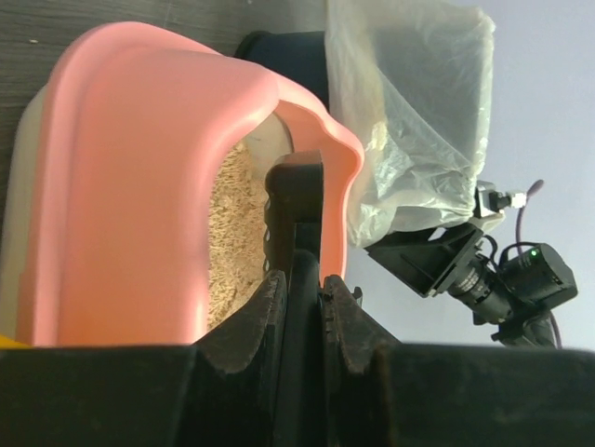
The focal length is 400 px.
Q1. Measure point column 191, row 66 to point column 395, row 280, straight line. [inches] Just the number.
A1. 34

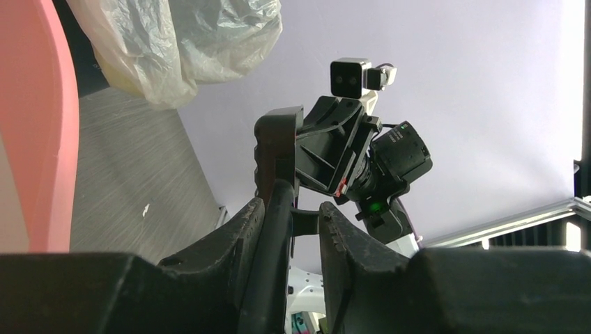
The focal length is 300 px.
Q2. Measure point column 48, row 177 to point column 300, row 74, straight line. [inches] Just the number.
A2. 24

